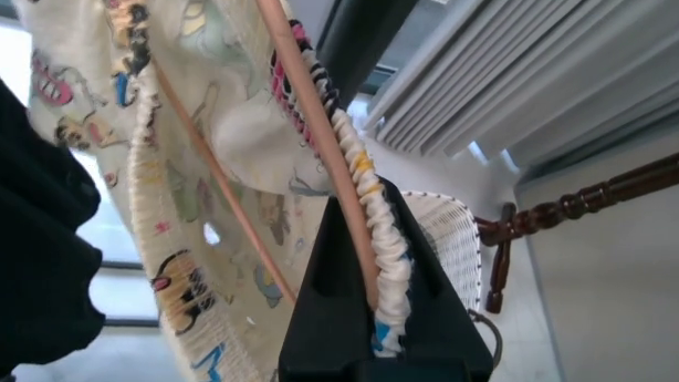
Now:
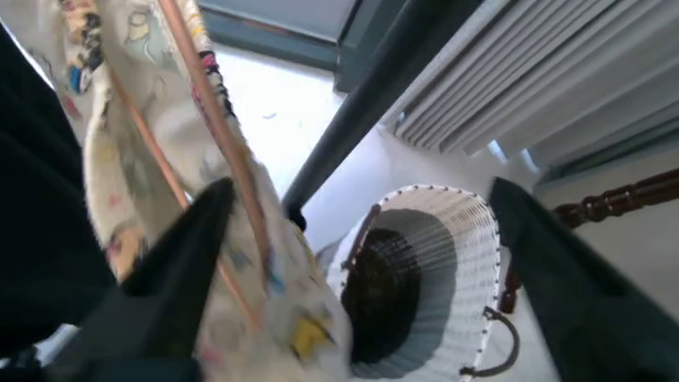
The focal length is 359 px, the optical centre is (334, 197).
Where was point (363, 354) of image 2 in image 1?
hidden
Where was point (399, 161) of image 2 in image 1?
[381, 166]
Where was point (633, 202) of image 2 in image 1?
[606, 198]
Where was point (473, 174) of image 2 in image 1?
[455, 176]
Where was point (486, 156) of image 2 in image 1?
[466, 158]
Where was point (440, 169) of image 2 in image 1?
[421, 173]
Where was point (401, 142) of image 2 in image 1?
[383, 146]
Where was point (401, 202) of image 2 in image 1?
hidden
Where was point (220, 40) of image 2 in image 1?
hidden
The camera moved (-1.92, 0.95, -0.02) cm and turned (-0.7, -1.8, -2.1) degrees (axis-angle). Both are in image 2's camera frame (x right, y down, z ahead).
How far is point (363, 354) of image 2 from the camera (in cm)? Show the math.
Match in image 1: hidden, so can't triangulate
Depth by eye ≈ 98.6 cm
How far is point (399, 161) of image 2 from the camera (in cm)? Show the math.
Match in image 1: (381, 166)
Lens distortion: small
Corrected for the turn = (381, 166) rotated by (0.7, 1.8, 2.1) degrees = (394, 163)
Shift in x = 394 - 399 = -5 px, too small to triangulate
Depth by eye ≈ 144.9 cm
